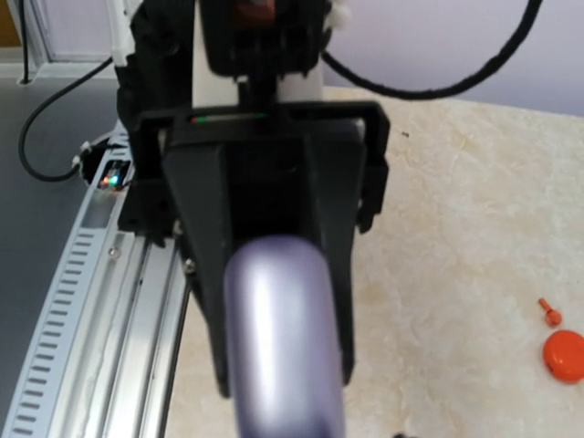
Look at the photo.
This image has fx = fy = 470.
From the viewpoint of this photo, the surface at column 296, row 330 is 10.3 cm away.
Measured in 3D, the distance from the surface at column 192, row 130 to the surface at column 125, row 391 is 27.8 cm.
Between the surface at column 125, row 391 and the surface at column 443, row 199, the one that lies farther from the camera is the surface at column 443, row 199.
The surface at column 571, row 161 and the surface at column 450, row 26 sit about 24.5 cm from each other.
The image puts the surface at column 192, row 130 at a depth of 16.0 cm.
